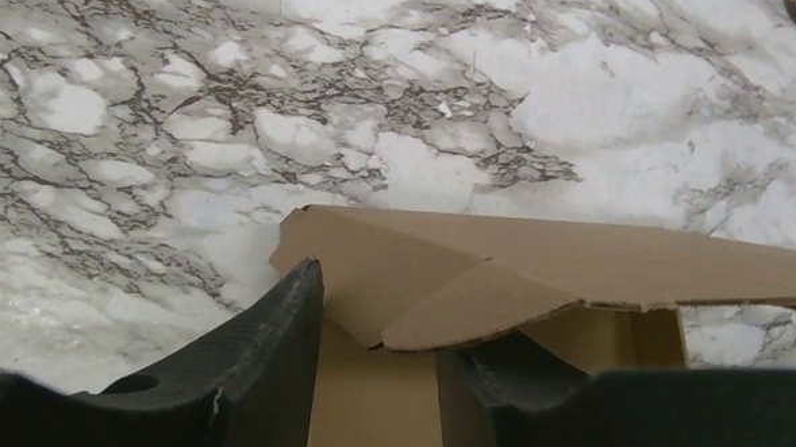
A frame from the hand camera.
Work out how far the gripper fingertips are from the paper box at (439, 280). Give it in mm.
38

